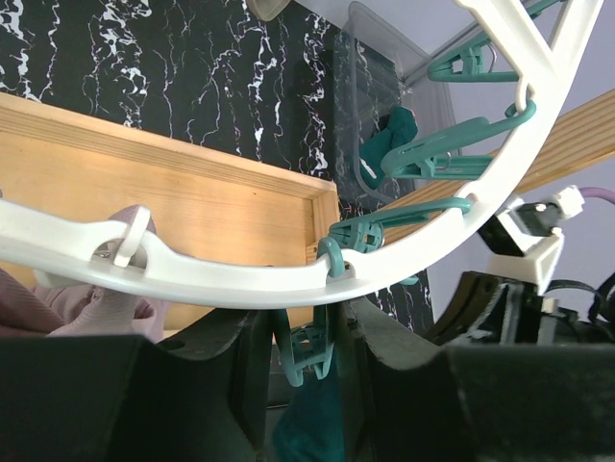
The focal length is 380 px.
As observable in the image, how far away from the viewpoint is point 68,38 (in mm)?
452

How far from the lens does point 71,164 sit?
0.411 metres

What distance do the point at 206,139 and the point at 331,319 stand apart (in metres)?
0.464

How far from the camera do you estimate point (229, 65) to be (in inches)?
23.41

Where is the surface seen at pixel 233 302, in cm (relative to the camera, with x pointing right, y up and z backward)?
(-2.0, -1.8, -10.0)

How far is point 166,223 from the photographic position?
458 mm

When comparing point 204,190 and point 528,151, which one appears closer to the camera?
point 528,151

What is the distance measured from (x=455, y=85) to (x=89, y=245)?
91.1 centimetres

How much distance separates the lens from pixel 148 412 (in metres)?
0.032

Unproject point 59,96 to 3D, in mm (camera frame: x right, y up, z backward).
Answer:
(-288, 159, -427)

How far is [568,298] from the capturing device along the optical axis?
522 mm

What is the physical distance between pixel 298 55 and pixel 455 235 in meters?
0.670

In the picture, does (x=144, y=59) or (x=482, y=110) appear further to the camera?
(x=482, y=110)

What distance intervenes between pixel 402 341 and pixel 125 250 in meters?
0.069

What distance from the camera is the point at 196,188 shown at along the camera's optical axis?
496 millimetres

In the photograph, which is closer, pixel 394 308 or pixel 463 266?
pixel 394 308

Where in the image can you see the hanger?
(240, 281)

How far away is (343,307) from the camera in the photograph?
10.7 centimetres

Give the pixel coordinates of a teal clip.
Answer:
(309,354)
